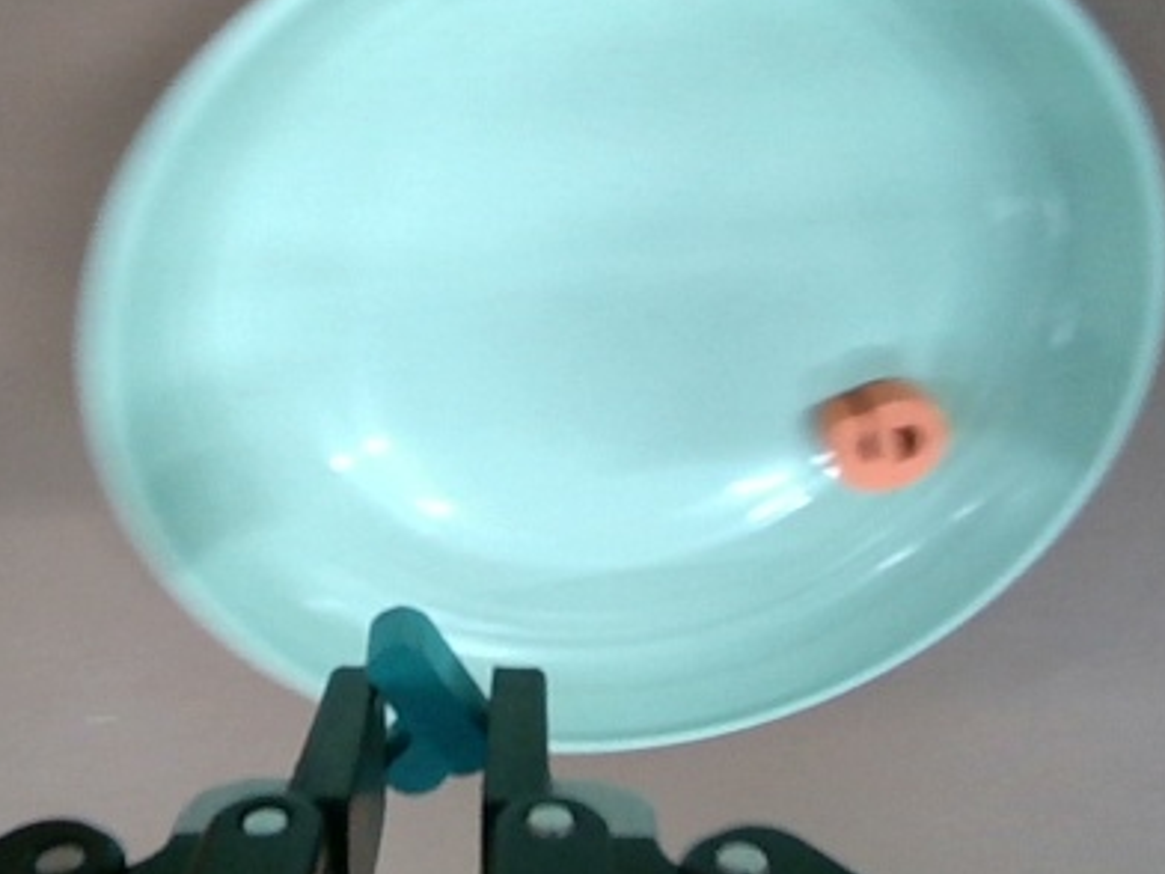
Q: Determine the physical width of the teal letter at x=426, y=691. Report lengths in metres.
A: 0.012
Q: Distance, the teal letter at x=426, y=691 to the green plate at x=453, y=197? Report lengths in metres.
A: 0.094
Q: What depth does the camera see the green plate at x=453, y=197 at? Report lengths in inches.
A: 8.3
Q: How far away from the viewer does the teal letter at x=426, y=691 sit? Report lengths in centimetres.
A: 15.1
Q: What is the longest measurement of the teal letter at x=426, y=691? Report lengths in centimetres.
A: 2.3
